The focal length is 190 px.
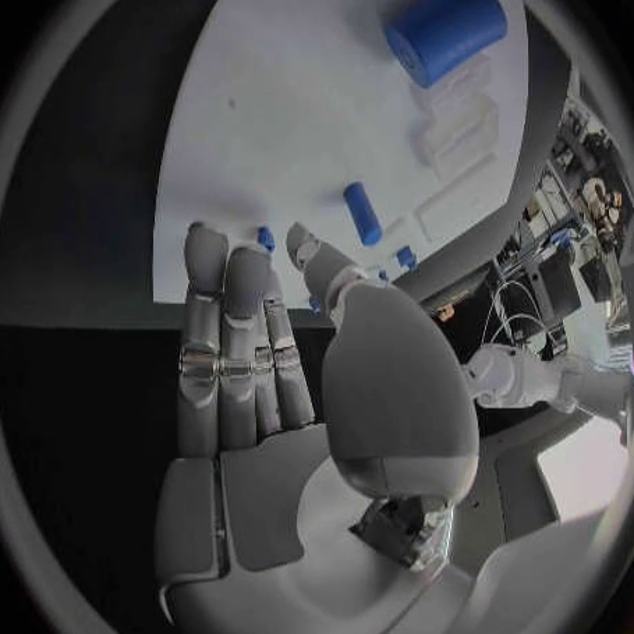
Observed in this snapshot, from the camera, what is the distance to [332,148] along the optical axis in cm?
10.4

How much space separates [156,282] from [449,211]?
0.343m

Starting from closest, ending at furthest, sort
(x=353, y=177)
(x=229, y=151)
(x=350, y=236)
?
(x=229, y=151), (x=353, y=177), (x=350, y=236)

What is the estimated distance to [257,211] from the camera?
0.421 feet

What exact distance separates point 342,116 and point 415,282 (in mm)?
422

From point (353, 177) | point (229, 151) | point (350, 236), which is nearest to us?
point (229, 151)

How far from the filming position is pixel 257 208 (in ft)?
0.413

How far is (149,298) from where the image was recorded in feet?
0.531

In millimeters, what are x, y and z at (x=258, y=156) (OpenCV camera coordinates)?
(-35, -78, 94)

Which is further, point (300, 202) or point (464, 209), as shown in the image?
point (464, 209)

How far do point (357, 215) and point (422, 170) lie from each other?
3.50 inches

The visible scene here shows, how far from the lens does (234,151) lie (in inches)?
3.33

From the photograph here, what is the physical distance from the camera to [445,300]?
130.5 centimetres

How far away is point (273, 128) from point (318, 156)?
0.114 ft

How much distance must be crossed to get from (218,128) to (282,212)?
0.073 meters

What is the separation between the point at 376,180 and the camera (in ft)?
0.449

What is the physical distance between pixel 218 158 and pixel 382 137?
0.356ft

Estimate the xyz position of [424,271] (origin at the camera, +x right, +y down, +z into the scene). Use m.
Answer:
(0.246, -0.085, 0.381)

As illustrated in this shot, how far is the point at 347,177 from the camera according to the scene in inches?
5.04

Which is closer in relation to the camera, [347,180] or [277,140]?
[277,140]

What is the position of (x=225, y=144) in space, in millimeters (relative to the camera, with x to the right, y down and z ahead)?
(-51, -77, 79)

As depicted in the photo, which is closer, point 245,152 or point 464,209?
point 245,152

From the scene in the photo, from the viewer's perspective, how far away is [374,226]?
113 millimetres
